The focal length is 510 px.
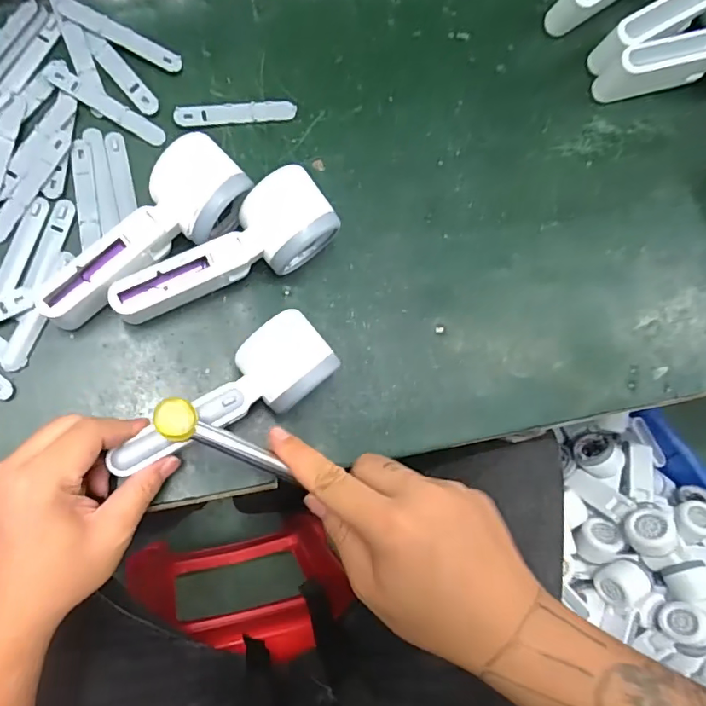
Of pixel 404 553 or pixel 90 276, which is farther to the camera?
pixel 90 276

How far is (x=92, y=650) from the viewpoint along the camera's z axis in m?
0.345

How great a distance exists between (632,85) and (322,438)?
389mm

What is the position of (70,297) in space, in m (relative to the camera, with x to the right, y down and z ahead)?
(-0.191, -0.036, 0.324)

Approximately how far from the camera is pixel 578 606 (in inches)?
29.16

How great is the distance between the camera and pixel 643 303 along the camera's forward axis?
49.3 cm

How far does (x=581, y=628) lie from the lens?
0.268 metres

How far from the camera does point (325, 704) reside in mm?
365

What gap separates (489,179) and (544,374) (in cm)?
16.9

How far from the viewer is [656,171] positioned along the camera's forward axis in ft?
1.735

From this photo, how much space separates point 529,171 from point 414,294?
14.9 cm

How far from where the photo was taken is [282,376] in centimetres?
35.2

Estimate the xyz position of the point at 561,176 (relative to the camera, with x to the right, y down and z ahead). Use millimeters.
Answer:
(168, -141, 496)

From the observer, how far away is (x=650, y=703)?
0.820 feet

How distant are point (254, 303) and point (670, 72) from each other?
403 mm

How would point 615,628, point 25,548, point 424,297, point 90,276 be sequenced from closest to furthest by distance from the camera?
point 25,548 < point 90,276 < point 424,297 < point 615,628

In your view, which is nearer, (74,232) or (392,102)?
(74,232)

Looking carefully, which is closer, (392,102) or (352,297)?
(352,297)

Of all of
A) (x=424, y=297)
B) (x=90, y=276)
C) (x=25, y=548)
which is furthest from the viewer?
(x=424, y=297)

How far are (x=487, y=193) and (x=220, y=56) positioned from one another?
9.52 inches

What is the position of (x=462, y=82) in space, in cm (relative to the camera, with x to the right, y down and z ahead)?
(8.3, -22.0, 49.0)

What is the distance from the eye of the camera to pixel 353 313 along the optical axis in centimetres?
41.8

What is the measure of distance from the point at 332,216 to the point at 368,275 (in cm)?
6.6
